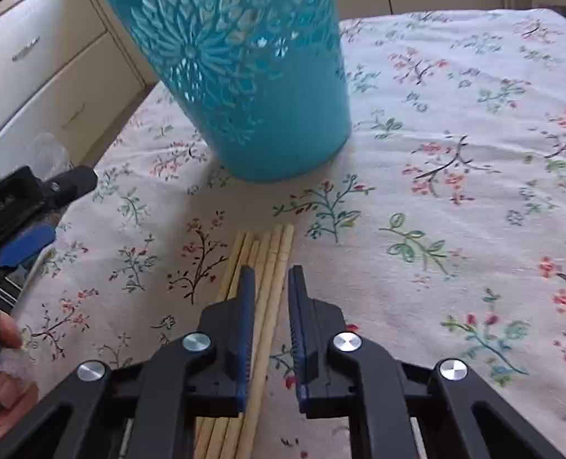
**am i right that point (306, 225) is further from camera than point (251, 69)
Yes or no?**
yes

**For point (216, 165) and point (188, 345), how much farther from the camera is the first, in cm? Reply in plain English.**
Depth difference is 16.6 centimeters.

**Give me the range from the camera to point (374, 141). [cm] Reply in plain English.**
Its depth is about 20.8 centimeters.

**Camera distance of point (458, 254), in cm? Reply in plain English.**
I'd estimate 14.6 centimeters.

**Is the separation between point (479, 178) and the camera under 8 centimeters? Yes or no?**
no

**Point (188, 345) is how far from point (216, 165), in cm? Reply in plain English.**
Roughly 18.4 centimeters in a straight line.

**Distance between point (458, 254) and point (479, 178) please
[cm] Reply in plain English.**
Close to 5.1 centimeters.

